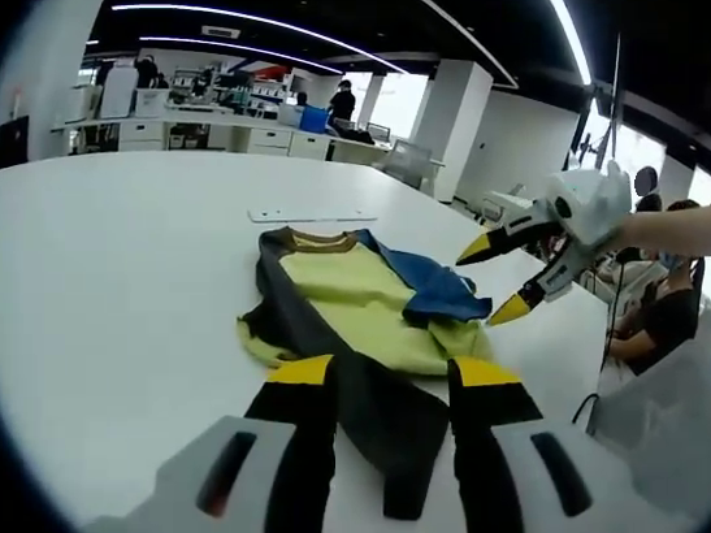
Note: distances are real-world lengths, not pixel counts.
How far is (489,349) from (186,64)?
7203 millimetres

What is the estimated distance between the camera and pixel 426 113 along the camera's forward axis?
4.110m

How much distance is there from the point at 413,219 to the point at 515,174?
4.670 metres

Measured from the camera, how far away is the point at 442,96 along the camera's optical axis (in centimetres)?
380.0

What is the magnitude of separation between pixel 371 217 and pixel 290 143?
78.05 inches

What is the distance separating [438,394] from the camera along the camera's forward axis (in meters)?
0.239

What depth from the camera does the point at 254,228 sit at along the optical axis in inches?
17.55

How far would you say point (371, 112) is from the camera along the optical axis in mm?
5708

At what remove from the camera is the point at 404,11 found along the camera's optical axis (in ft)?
8.040

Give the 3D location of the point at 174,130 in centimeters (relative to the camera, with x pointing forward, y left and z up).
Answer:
(324.2, 295.1, 201.4)

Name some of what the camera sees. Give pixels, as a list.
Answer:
- white bench (104,264)

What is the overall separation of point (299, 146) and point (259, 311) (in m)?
2.368

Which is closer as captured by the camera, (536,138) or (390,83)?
(536,138)

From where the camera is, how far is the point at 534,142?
12.361ft

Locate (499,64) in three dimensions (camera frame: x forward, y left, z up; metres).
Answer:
(3.024, -2.215, 3.212)

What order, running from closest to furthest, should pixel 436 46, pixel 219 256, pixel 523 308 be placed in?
pixel 523 308
pixel 219 256
pixel 436 46

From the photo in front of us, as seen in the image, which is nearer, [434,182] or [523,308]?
[523,308]

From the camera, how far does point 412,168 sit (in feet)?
9.416
